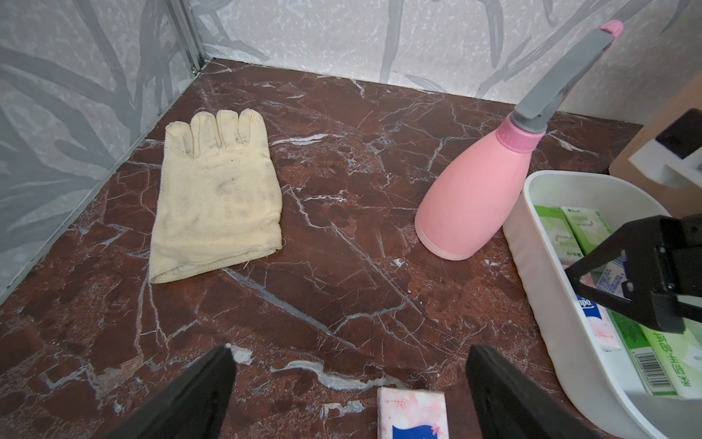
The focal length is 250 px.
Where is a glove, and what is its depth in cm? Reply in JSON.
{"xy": [220, 197], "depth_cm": 30.0}
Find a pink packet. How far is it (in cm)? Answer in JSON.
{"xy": [410, 410], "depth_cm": 18.6}
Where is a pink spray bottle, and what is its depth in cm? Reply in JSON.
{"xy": [469, 200], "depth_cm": 22.7}
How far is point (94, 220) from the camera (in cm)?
27.9
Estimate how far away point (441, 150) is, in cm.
39.6
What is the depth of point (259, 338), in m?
0.229
